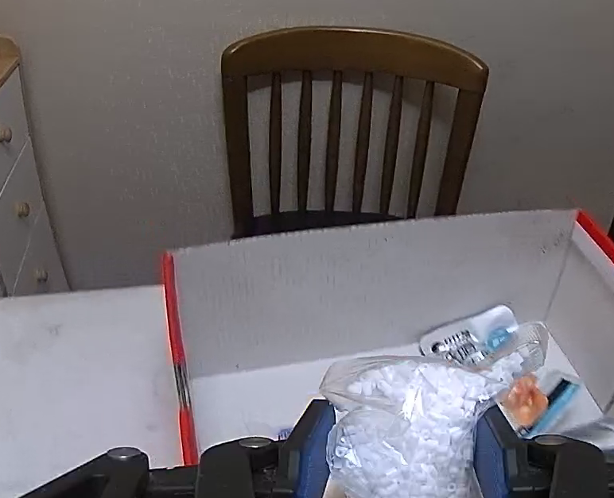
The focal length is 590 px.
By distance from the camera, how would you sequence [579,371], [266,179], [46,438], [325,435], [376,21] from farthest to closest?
[266,179] → [376,21] → [579,371] → [46,438] → [325,435]

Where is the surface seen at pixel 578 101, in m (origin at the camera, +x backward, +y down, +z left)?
(-1.146, -0.322, -0.567)

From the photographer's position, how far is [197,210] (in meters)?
1.174

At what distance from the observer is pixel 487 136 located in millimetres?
1169

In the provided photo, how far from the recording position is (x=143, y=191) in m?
1.127

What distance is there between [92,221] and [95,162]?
13.3 centimetres

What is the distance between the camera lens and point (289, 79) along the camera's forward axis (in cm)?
103.6

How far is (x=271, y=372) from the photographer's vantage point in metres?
0.404

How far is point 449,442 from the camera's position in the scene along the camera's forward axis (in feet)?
0.450

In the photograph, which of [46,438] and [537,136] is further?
[537,136]

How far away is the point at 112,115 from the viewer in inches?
40.32

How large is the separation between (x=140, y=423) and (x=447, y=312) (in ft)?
0.741

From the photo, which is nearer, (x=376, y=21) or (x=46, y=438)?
(x=46, y=438)

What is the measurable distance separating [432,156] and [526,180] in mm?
290

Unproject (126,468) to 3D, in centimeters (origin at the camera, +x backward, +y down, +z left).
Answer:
(-9.3, 3.6, 3.1)

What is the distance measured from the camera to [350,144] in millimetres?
1119

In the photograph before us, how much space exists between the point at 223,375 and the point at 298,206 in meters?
0.790

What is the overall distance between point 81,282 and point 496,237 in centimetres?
105.0

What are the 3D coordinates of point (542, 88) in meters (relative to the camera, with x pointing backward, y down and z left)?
(-1.117, -0.334, -0.469)

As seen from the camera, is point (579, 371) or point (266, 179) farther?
point (266, 179)

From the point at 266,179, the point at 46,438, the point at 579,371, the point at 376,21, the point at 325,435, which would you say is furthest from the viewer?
the point at 266,179

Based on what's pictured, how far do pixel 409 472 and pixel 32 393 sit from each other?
1.102 feet

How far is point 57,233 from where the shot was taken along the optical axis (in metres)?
1.148
